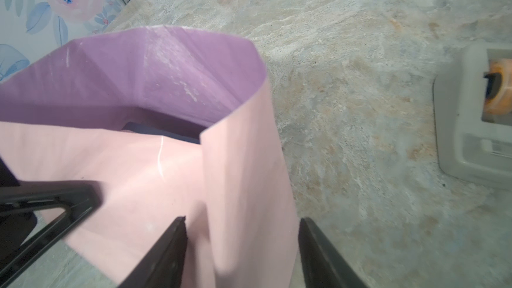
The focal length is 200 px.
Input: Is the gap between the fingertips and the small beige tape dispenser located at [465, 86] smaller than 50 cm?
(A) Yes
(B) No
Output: (A)
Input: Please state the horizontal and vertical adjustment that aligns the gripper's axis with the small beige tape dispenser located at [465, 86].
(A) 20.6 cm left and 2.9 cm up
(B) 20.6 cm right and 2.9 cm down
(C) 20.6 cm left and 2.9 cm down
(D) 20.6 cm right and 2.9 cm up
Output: (D)
